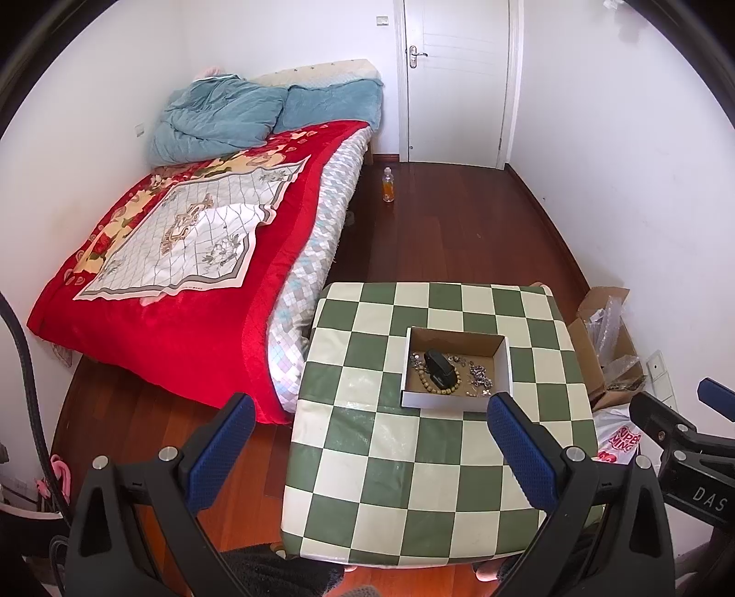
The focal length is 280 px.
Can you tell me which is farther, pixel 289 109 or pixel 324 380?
pixel 289 109

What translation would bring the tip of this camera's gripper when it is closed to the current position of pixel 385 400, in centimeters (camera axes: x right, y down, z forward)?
(2.9, 12.2, 34.9)

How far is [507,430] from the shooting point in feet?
0.29

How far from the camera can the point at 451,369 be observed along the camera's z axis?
1.509 ft

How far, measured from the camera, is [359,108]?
1566mm

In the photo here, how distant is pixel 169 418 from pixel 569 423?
1313 mm

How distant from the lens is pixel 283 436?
87.2 centimetres

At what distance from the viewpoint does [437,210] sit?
166.9 cm

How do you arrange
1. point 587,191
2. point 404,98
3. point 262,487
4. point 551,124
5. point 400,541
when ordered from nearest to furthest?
point 400,541
point 262,487
point 587,191
point 551,124
point 404,98

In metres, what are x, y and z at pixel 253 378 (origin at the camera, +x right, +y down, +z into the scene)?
(-0.247, 0.143, 0.553)

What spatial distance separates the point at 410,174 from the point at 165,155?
185.1 cm

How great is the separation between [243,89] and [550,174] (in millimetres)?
2198

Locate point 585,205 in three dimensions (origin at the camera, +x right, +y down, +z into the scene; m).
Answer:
(1.117, -0.549, 1.066)

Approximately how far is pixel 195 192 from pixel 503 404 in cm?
147.5

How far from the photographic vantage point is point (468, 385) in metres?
0.48

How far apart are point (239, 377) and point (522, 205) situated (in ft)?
6.61

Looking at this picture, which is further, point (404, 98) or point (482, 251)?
point (404, 98)

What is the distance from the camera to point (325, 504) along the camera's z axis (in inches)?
14.43

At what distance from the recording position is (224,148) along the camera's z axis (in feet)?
4.59

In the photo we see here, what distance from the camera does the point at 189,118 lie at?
129.8 cm

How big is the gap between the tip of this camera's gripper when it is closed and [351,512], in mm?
361

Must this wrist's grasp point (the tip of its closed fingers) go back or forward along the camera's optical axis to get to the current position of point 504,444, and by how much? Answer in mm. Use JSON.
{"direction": "back", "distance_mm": 39}

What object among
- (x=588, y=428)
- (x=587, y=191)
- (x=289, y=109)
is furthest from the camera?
(x=289, y=109)

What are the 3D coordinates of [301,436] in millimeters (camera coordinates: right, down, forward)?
(-118, 217, 443)

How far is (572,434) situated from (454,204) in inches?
64.27

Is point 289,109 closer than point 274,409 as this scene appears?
No

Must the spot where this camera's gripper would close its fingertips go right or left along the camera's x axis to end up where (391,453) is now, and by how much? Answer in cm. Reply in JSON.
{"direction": "right", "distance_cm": 3.6}
